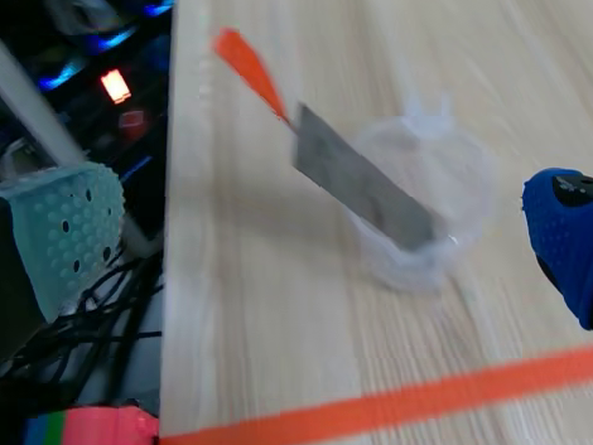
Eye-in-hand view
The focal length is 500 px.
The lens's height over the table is 324 mm.
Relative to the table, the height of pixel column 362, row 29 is 0 mm.
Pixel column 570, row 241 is 235 mm above the table.
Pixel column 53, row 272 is 240 mm above the table.
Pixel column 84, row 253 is 235 mm above the table.
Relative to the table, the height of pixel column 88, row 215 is 239 mm.
